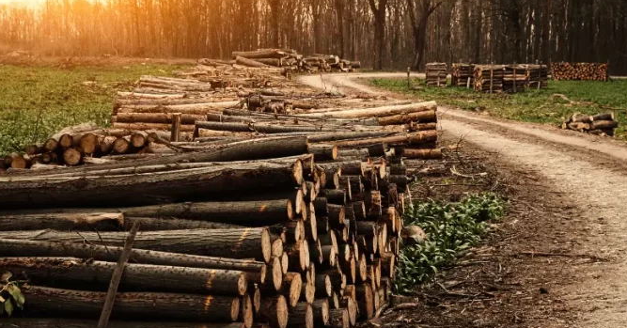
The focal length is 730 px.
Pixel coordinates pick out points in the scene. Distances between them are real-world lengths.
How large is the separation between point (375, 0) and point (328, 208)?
62639mm

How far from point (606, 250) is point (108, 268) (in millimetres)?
6228

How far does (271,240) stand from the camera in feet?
19.8

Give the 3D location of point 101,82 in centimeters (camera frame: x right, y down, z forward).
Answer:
(-1030, -398, 3510)

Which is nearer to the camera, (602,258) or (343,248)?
(343,248)

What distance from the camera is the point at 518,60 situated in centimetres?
4280

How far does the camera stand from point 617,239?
31.5 ft

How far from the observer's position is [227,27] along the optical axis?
228 feet

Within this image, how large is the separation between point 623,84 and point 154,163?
117 feet

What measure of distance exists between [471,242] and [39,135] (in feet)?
35.4

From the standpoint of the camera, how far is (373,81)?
3756 centimetres

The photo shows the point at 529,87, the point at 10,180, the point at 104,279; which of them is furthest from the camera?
the point at 529,87

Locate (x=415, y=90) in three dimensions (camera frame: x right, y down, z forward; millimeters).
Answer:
(4481, -3225, 32309)

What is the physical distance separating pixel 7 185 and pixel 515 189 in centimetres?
864

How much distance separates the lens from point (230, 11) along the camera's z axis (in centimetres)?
6926

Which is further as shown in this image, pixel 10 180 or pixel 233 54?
pixel 233 54

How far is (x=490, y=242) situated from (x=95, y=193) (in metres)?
5.53

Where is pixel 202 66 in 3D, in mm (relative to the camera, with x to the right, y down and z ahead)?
(-6395, -5637, 41790)

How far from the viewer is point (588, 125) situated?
1965 centimetres

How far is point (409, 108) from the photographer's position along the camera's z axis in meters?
15.3

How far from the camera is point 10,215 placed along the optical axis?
22.0 feet

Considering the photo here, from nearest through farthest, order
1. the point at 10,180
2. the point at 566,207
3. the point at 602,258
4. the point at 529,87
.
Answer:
the point at 10,180 < the point at 602,258 < the point at 566,207 < the point at 529,87

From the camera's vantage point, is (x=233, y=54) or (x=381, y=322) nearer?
(x=381, y=322)
